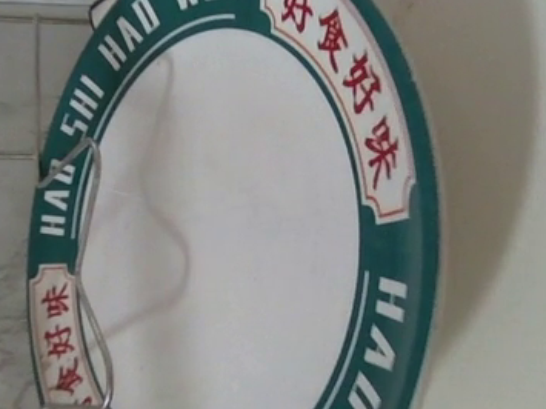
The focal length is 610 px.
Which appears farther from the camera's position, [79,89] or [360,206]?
[79,89]

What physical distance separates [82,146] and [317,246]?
0.098m

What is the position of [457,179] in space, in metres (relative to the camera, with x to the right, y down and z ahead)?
(0.039, -0.005, 0.134)

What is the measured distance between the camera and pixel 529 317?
121 millimetres

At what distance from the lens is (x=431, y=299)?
0.371 feet

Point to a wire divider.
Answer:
(79,262)

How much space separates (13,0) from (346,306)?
0.706 ft

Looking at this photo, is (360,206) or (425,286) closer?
(425,286)

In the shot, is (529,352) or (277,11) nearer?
(529,352)

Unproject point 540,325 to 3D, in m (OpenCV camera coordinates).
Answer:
(0.050, 0.023, 0.119)

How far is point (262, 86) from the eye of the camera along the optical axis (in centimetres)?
16.7

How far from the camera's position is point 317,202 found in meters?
0.151

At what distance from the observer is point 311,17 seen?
0.145 m

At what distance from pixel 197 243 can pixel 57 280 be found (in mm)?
78

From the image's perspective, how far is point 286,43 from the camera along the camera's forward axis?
156mm

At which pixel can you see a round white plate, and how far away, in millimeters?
(236, 245), 171 millimeters

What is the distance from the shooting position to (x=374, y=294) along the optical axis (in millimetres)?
127

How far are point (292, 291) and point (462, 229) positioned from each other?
0.044 metres

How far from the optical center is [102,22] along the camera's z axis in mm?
211
